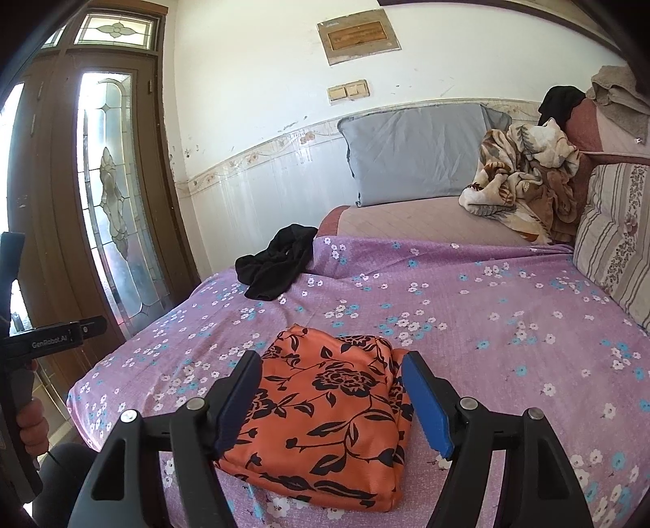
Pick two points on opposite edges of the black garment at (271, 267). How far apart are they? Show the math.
Actual span: about 27.8 cm
Opposite edges: (247, 285), (313, 239)
Span in the image = sqrt((313 - 247)^2 + (285 - 239)^2) = 80 px
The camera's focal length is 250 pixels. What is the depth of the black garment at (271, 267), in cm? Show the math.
Depth = focal length * actual span / span in the image = 250 * 27.8 / 80 = 86.9 cm
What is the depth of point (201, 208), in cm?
126.9
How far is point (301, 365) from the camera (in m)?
0.335
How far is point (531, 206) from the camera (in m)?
0.540
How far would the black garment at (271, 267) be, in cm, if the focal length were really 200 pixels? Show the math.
Depth = focal length * actual span / span in the image = 200 * 27.8 / 80 = 69.5 cm
